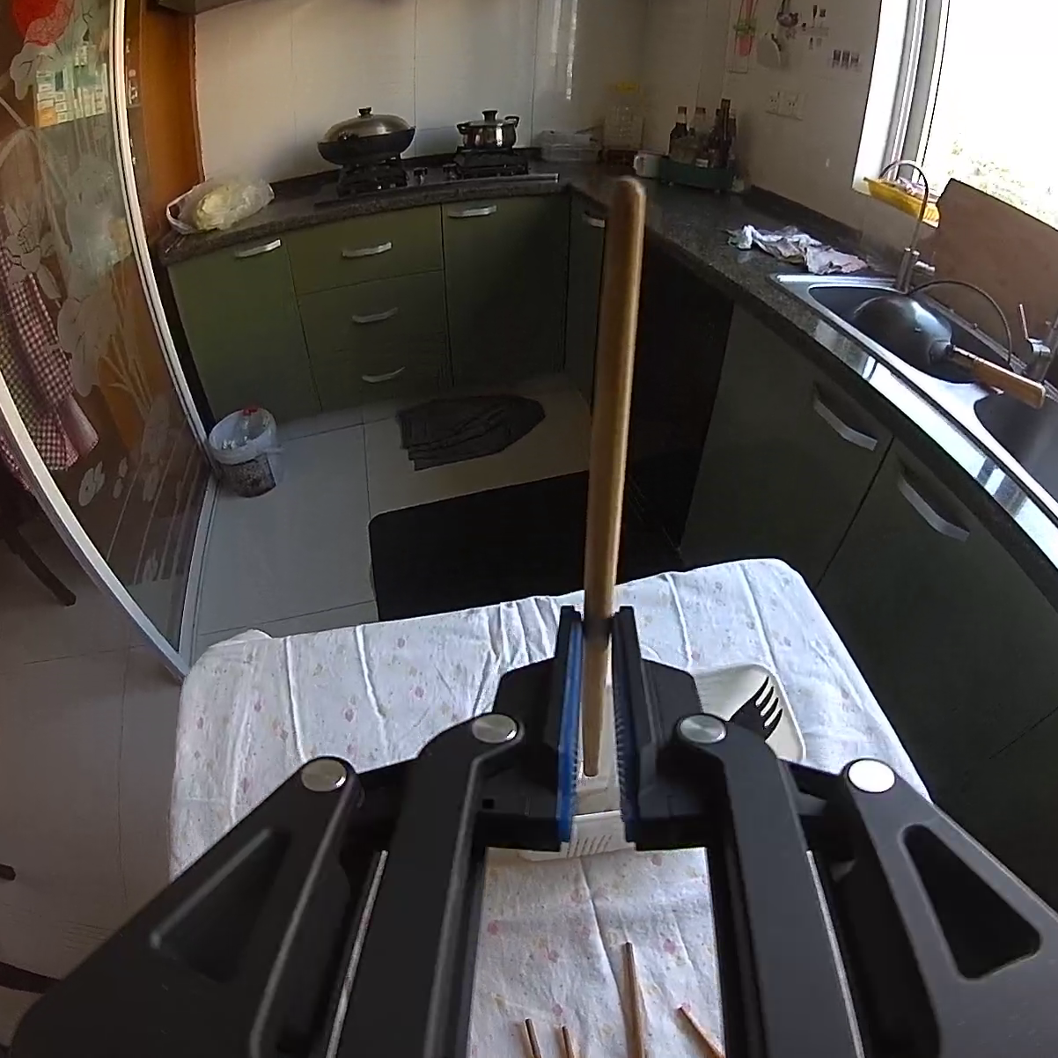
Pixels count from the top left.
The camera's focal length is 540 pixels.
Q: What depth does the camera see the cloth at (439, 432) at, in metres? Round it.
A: 1.80 metres
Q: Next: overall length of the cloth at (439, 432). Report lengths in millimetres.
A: 512 millimetres
